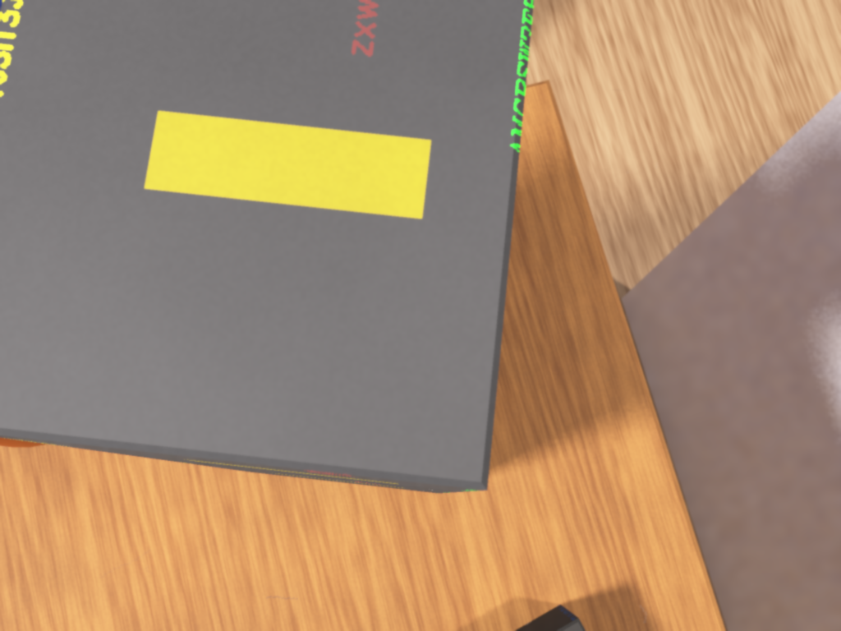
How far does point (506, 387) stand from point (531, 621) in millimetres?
79

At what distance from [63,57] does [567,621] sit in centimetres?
22.4

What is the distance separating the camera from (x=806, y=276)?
58.0 centimetres

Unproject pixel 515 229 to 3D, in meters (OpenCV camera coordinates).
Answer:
(0.035, -0.031, 0.331)

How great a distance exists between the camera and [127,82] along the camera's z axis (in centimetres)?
10.9

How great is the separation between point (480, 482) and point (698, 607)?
23.8 centimetres

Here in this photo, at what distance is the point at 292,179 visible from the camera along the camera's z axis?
4.19 inches

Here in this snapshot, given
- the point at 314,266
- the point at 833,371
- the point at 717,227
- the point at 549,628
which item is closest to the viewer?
the point at 314,266

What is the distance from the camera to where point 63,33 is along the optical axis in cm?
11.0

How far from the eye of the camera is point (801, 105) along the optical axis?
1.054m

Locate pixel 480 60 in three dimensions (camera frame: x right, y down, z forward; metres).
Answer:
(0.007, -0.031, 0.109)

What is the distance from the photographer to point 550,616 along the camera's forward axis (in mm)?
294

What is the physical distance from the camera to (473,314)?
0.339 feet

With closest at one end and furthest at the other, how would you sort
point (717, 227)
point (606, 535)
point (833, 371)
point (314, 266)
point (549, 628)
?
point (314, 266)
point (549, 628)
point (606, 535)
point (833, 371)
point (717, 227)

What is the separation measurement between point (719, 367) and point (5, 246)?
0.734m

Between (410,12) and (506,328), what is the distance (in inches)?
8.66

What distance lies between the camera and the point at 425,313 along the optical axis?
0.103 meters

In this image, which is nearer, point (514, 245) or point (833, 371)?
point (514, 245)

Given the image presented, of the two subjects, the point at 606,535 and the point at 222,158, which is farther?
the point at 606,535

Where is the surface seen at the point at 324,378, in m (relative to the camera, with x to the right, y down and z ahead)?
(-0.011, 0.007, 0.102)

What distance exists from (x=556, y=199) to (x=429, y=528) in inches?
4.98

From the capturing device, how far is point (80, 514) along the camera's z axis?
0.311 m
